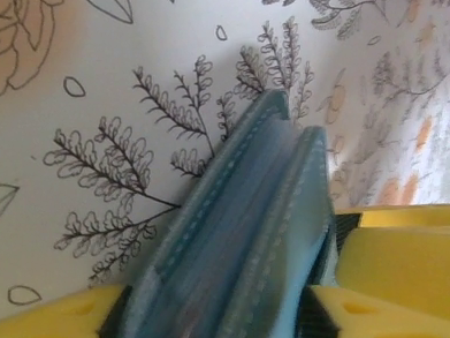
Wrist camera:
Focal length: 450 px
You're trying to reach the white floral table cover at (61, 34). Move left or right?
left
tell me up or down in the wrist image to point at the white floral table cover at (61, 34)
up
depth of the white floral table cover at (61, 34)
2.7 in
